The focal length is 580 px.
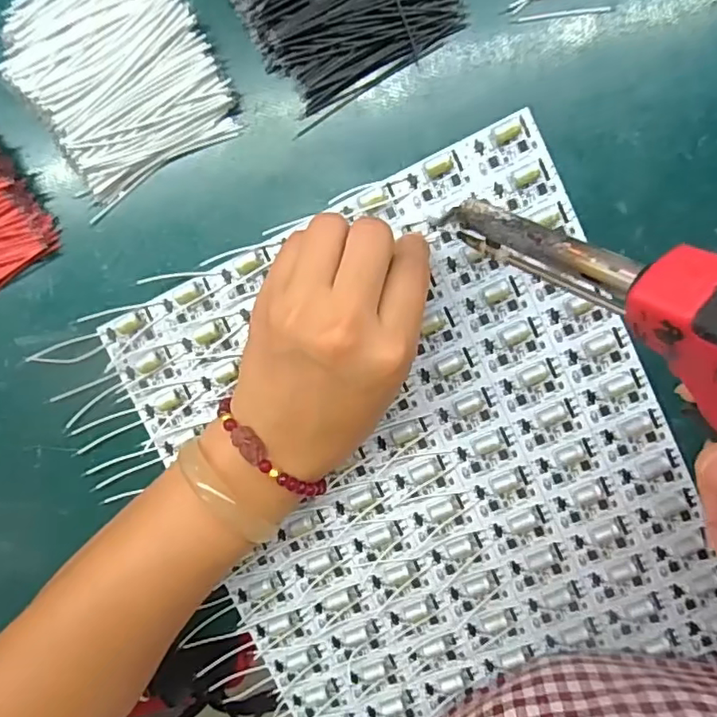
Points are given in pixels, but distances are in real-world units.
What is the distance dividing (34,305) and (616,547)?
1.092ft

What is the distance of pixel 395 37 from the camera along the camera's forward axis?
0.280m

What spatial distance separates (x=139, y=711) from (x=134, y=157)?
59.4 centimetres

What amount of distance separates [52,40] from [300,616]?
1.038 ft

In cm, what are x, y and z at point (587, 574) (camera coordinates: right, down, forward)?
(12.0, 11.4, 30.3)

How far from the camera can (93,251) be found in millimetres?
303

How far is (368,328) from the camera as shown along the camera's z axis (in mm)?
222

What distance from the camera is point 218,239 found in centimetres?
29.6

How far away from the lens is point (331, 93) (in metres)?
0.288

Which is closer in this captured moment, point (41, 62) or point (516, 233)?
point (516, 233)

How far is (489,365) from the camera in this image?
0.968 ft

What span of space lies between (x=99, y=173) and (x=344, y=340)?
0.551 ft

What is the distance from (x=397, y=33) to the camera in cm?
27.9

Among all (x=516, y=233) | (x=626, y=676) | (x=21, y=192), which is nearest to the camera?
(x=516, y=233)

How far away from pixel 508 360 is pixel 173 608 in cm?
20.3

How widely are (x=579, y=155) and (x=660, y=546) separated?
0.659ft

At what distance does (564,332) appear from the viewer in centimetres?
29.2

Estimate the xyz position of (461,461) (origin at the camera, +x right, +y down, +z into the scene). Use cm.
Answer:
(5.3, 5.4, 30.0)

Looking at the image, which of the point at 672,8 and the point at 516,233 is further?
the point at 672,8

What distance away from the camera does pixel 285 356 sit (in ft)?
0.762

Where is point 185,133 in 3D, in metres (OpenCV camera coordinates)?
(-0.087, -0.112, 0.289)

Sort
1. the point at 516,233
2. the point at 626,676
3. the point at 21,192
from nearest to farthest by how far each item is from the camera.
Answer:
the point at 516,233 → the point at 626,676 → the point at 21,192
